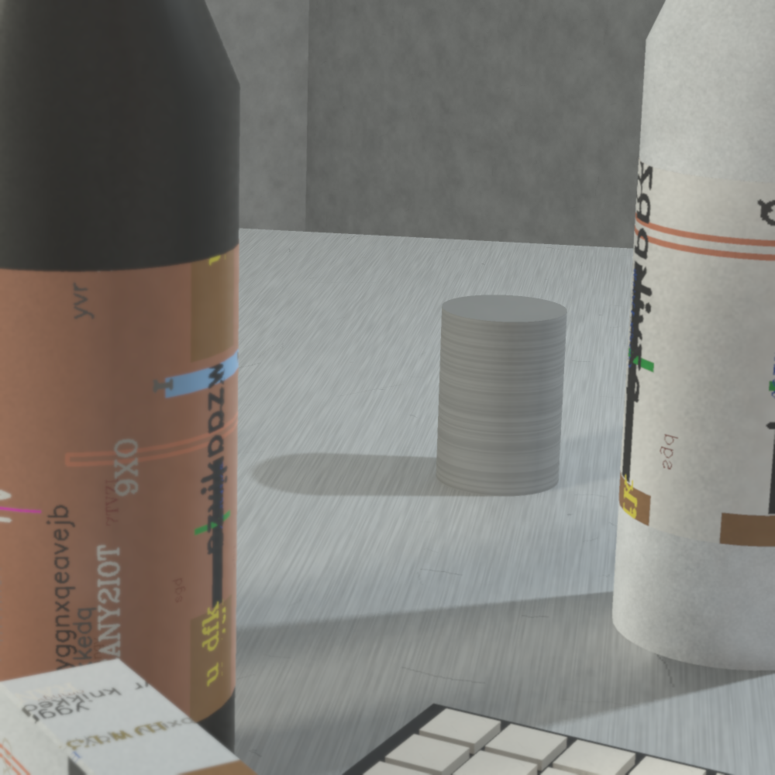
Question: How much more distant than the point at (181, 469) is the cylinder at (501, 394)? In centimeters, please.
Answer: By about 31.4 centimetres.

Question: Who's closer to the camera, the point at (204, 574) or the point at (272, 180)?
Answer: That's the point at (204, 574).

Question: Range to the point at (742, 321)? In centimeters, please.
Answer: It's roughly 58.7 centimetres from the lens.

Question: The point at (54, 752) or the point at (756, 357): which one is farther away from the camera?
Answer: It would be the point at (756, 357).

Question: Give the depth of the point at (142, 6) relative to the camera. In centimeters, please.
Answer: Approximately 42.8 centimetres.

